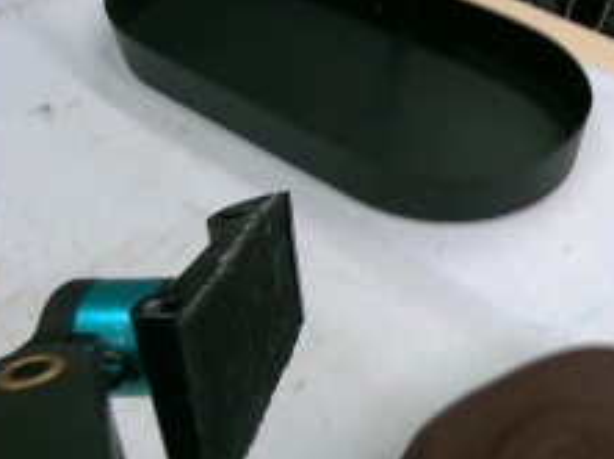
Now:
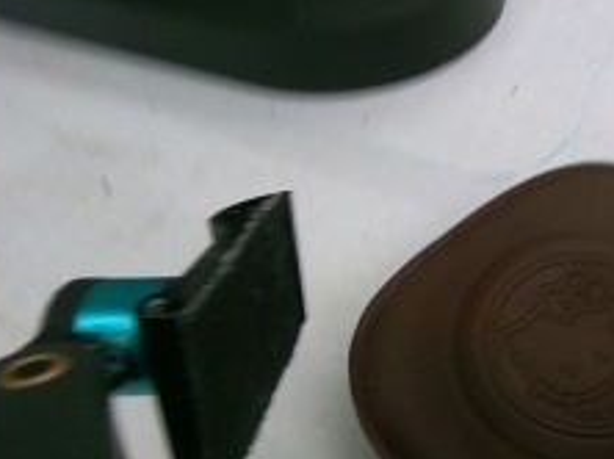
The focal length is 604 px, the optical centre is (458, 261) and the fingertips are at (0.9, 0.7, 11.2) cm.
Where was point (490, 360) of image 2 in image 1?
out of view
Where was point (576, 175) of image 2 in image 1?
[601, 357]
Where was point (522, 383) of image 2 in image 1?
out of view
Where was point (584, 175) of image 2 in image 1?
[607, 358]
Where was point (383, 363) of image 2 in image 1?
out of view
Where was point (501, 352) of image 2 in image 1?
out of view
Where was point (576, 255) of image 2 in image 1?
[587, 425]
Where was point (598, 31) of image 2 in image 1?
out of view
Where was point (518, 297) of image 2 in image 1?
[536, 451]
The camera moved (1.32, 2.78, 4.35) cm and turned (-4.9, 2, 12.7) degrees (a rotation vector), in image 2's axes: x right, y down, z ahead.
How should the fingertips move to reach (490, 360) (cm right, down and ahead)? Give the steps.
In image 1: out of view, so can't triangulate
Depth ≈ 13.6 cm
Right of the camera = (x - centre x) · depth / focal length = (490 - 458) · 13.6 / 604 = 0.7 cm
Down from the camera = (y - centre y) · depth / focal length = (360 - 261) · 13.6 / 604 = 2.2 cm
Offset = (right, down, depth) - fingertips = (0.7, 2.2, 13.6) - (0.9, 0.7, 11.2) = (-0.2, 1.5, 2.4) cm
Is that point where the fingertips would close? no
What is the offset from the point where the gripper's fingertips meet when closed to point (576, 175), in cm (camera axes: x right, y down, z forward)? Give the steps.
In image 1: (601, 357)
Lens distortion: small
Corrected for the turn = (601, 357) rotated by (4.9, -2, -12.7) degrees = (590, 274)
Shift in y = 274 - 175 = 99 px
Pixels from centre = 274 - 261 = 13 px
Depth = (focal length · move down - pixels from centre · move ahead) / shift = (604 · 2.78 - 13 · 4.35) / 99 = (1679.12 - 56.55) / 99 = 1622.57 / 99 = 16.4 cm
Right of the camera = (x - centre x) · depth / focal length = (576 - 458) · 16.4 / 604 = 3.2 cm
Down from the camera = (y - centre y) · depth / focal length = (175 - 261) · 16.4 / 604 = -2.3 cm
Offset = (right, down, depth) - fingertips = (3.2, -2.3, 16.4) - (0.9, 0.7, 11.2) = (2.3, -3.0, 5.2) cm
Is that point where the fingertips would close? no
